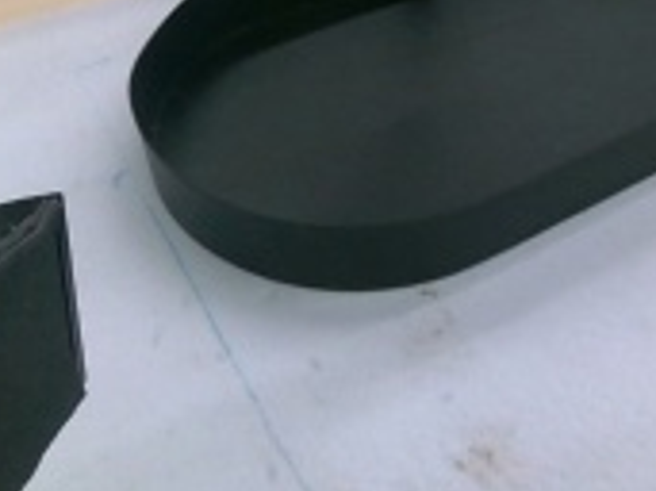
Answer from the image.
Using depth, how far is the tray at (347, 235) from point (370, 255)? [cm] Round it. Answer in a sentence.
I'd say 1cm.

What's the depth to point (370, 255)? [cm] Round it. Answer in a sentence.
Its depth is about 24cm.

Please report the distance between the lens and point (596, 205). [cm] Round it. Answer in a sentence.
That's 27cm.

